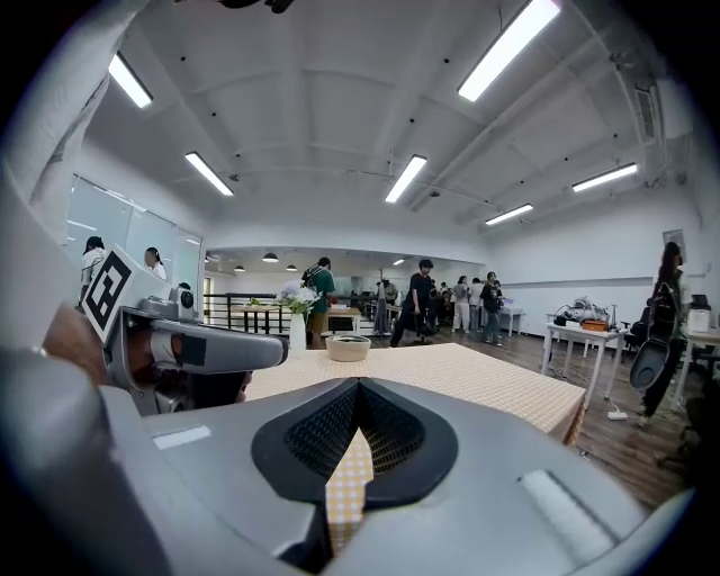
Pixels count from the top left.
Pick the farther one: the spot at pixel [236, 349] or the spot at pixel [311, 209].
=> The spot at pixel [311, 209]
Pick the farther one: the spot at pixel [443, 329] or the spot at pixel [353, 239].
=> The spot at pixel [443, 329]
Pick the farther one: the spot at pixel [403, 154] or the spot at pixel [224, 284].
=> The spot at pixel [224, 284]
